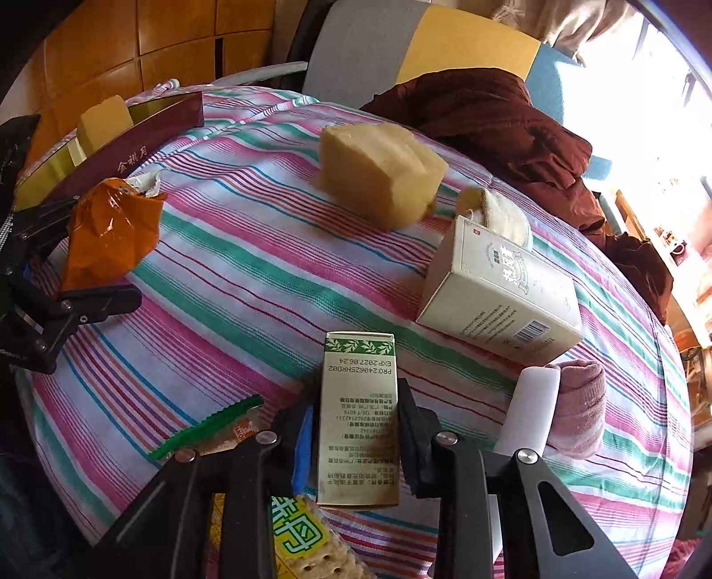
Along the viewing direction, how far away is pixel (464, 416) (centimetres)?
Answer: Estimated at 13.5 cm.
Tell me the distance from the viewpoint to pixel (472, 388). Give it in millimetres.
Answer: That's 145 mm.
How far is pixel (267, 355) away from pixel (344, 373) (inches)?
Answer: Somewhere around 1.9 in.
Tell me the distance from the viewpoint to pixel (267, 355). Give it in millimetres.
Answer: Somewhere near 134 mm.
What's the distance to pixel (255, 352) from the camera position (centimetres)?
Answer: 13.3 cm.
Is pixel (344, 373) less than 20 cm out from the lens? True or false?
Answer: true
